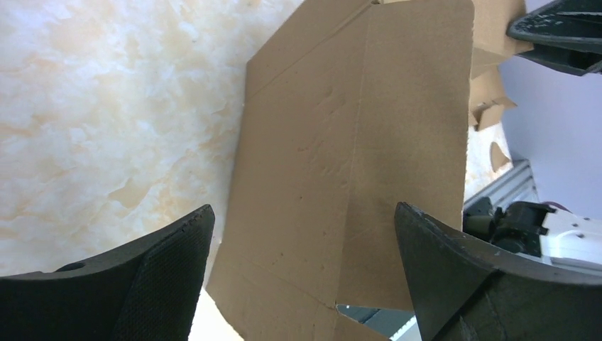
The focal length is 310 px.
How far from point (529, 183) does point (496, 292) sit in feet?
2.888

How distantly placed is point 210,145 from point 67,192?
0.154 meters

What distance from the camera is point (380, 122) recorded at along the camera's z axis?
0.544 ft

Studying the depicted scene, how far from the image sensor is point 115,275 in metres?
0.071

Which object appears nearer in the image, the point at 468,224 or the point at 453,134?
the point at 453,134

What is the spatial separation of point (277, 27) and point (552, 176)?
0.746 meters

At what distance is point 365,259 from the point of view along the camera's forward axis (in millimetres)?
158

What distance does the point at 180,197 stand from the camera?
0.365 metres

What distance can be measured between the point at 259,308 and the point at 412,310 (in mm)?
134

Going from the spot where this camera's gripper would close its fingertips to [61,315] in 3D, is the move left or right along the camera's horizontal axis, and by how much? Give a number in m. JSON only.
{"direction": "left", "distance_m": 0.045}

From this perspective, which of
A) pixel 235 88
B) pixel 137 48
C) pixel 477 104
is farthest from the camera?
pixel 477 104

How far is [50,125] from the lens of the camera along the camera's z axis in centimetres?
30.7

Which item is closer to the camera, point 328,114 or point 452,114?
point 452,114

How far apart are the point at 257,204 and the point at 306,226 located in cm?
10.3

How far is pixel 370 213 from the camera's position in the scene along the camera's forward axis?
160mm

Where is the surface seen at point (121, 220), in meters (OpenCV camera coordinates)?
(-0.202, 0.055, 0.332)

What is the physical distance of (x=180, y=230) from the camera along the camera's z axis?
0.108m

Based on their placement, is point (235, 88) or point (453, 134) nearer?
point (453, 134)

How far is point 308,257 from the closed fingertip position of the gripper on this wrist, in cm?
5.5

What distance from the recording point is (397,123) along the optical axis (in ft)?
0.529

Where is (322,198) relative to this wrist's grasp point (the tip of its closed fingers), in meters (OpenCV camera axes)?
(0.010, -0.002, 0.042)

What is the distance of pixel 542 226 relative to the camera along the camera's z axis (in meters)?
0.483

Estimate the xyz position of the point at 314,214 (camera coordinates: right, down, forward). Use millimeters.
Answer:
(6, 28, 196)

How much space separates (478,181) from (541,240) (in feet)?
0.694

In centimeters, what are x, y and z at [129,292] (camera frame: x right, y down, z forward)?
(-4.4, 3.1, 7.6)

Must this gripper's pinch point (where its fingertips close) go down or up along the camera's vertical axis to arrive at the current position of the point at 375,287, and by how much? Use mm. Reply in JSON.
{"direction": "down", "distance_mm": 39}

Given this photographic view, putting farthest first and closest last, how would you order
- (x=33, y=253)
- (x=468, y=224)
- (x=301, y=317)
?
1. (x=468, y=224)
2. (x=33, y=253)
3. (x=301, y=317)
